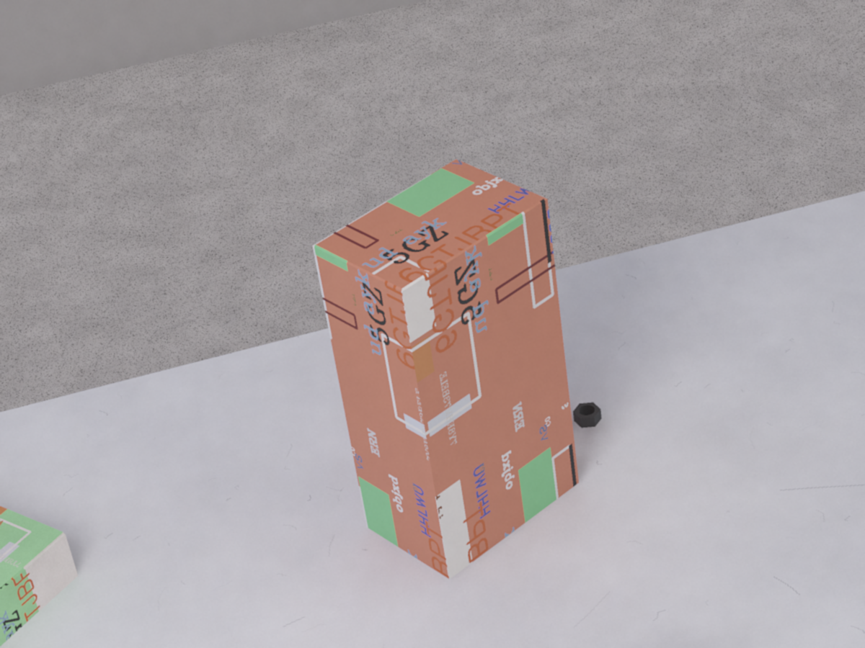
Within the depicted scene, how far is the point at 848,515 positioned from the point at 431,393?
0.221 metres

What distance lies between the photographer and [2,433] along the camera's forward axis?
113.8 cm

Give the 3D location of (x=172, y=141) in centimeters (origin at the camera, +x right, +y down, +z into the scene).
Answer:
(-39.8, -28.0, 312.8)

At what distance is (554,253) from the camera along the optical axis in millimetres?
2746

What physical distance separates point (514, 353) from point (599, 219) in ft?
6.074

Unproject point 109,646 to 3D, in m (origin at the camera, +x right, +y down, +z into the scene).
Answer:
(-0.156, 0.156, 0.987)

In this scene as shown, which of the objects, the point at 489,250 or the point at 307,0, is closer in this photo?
the point at 489,250

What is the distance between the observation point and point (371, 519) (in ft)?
3.363

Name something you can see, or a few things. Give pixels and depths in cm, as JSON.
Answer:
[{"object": "box", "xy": [450, 363], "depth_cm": 93.6}]

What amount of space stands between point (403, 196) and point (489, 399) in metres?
0.104

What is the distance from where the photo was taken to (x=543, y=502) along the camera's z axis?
1025 mm

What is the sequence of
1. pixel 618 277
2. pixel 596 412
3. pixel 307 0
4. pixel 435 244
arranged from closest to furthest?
pixel 435 244, pixel 596 412, pixel 618 277, pixel 307 0

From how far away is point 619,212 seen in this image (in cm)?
280.9

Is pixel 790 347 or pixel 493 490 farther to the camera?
pixel 790 347

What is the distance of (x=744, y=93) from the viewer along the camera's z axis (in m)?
3.026

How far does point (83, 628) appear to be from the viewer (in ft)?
3.280

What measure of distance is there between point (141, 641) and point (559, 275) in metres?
0.350

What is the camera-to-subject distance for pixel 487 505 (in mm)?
994
